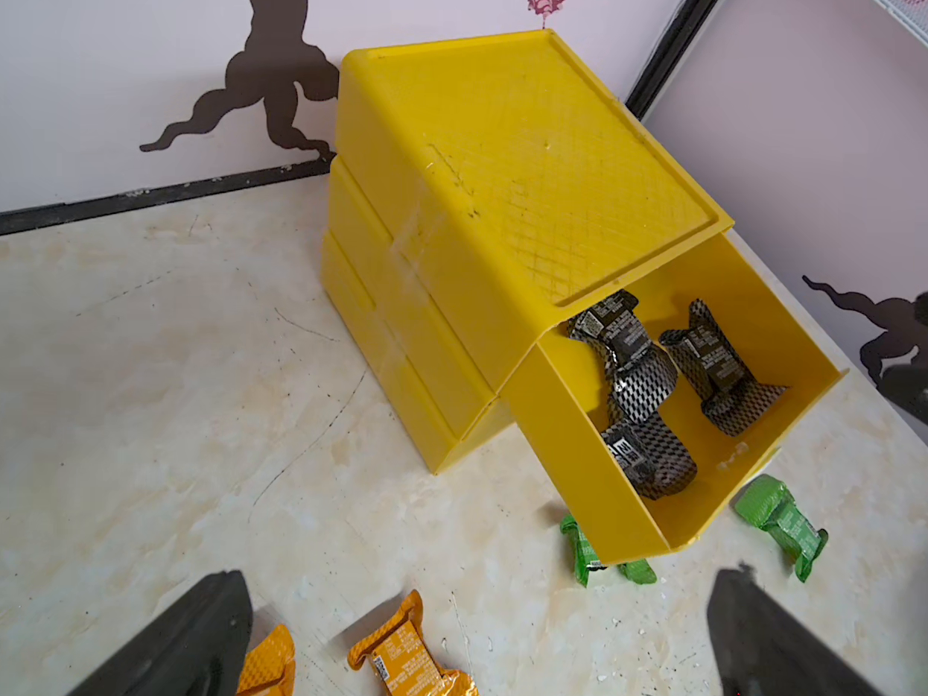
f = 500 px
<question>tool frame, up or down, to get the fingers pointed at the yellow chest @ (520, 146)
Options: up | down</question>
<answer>up</answer>
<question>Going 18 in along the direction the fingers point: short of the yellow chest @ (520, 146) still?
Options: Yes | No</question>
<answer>No</answer>
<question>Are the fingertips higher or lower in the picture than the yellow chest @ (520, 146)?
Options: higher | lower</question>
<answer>lower</answer>
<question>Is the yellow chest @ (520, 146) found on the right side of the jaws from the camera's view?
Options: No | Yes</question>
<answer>Yes</answer>
